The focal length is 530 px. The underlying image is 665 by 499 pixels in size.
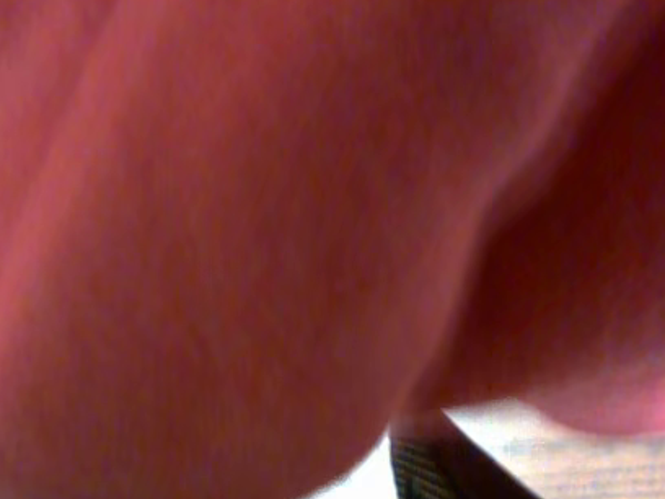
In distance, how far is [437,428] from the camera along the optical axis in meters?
0.079

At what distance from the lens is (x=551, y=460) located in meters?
0.114

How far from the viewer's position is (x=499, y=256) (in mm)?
84

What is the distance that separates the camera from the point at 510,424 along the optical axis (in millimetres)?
111

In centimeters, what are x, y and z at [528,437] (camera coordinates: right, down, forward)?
(3.9, 3.8, 11.2)

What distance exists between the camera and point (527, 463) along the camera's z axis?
11.4cm

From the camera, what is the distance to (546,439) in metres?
0.112

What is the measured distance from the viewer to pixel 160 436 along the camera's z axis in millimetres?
69

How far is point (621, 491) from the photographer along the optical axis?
0.118 metres

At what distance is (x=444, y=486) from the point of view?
6.8cm
